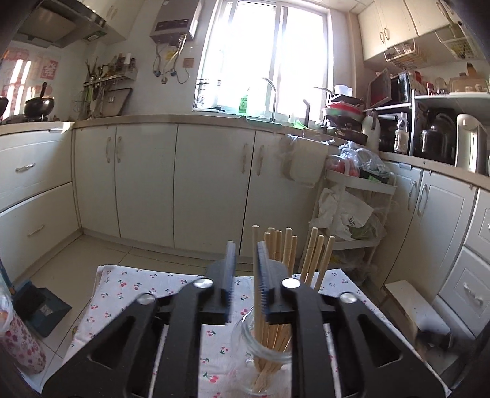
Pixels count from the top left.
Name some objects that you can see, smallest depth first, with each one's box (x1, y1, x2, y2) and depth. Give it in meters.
- white plastic bag: [310, 185, 373, 241]; 0.698 m
- white electric kettle: [361, 110, 381, 152]; 0.936 m
- green bottle: [238, 89, 249, 115]; 1.315 m

